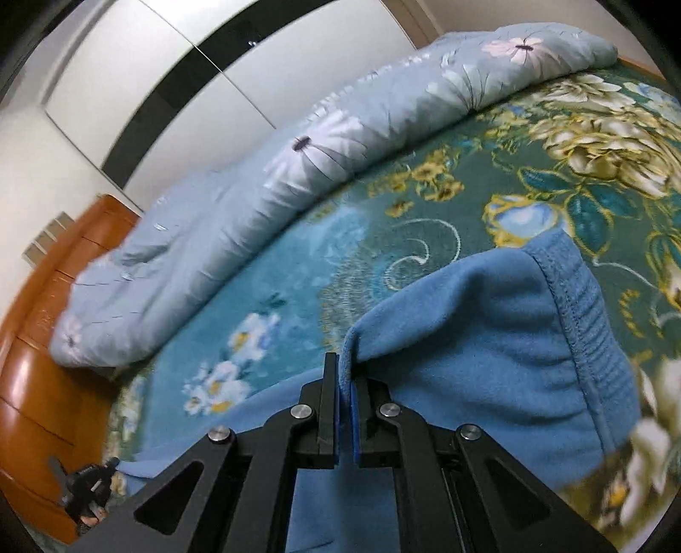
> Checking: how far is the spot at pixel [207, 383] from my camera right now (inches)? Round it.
It's roughly 12 inches from the lens.
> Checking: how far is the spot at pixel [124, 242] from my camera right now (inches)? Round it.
It's roughly 29 inches from the lens.
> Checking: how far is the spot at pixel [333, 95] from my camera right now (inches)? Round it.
It's roughly 30 inches from the lens.
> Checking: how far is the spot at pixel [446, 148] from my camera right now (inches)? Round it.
It's roughly 11 inches from the lens.
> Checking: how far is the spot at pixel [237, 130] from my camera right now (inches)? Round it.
It's roughly 48 inches from the lens.
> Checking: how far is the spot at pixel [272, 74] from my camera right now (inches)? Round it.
It's roughly 40 inches from the lens.
